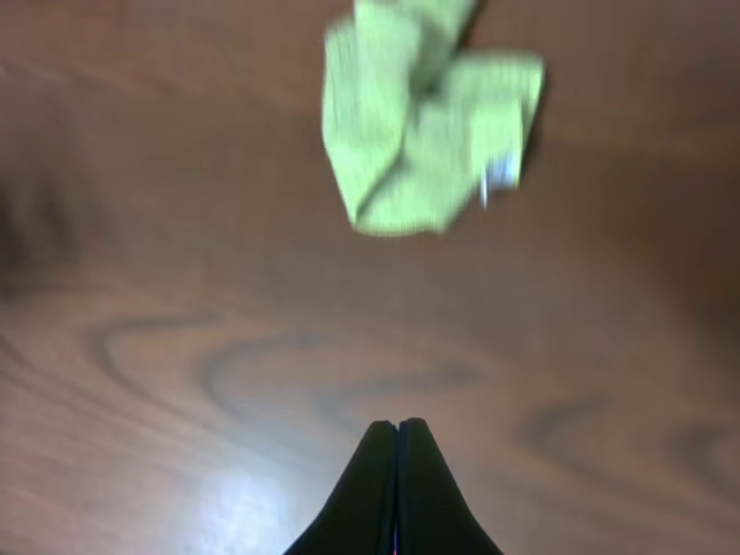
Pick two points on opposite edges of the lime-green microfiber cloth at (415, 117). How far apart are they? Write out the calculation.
Actual span ≈ 15.6 cm
Opposite edges: (322, 117), (532, 117)
Span in pixels = 532 - 322 = 210 px
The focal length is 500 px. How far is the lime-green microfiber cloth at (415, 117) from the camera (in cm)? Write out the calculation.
Distance = focal length × actual span / span in pixels = 500 × 15.6 / 210 = 37.1 cm
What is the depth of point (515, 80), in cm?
36.9
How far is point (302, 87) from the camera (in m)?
0.415
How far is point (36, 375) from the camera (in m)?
0.386
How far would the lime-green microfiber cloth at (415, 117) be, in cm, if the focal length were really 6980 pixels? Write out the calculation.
Distance = focal length × actual span / span in pixels = 6980 × 15.6 / 210 = 518.5 cm
